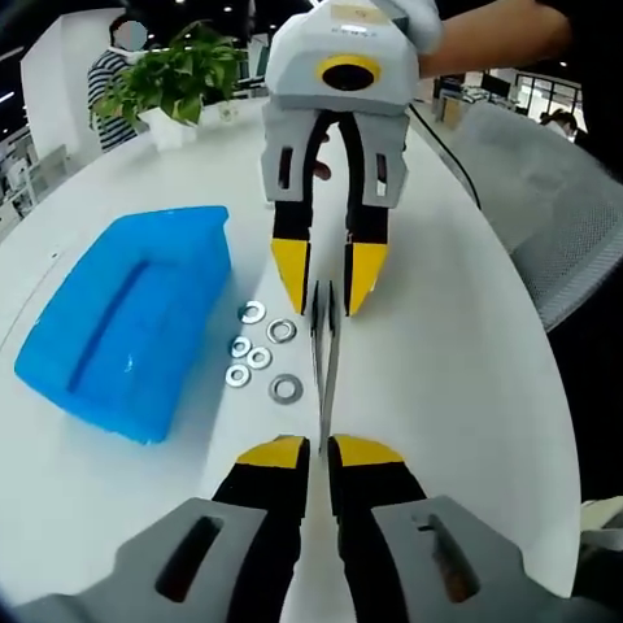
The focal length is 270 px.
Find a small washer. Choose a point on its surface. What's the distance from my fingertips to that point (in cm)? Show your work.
Where the fingertips would meet: pixel (324, 440), depth ≈ 11.6 cm
Small washer: pixel (287, 379), depth ≈ 15.4 cm
Forward = object depth - fingertip depth = 15.4 - 11.6 = 3.8 cm
Right of the fingertips ≈ -2.0 cm
Down from the fingertips ≈ -2.0 cm
Total distance = √(forward² + right² + down²) = √(3.8² + (-2.0)² + (-2.0)²) = 4.7 cm
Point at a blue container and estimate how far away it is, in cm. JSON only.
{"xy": [110, 349], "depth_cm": 16.2}
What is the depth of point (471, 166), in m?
0.35
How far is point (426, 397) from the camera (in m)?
0.15
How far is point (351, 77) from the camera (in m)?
0.09
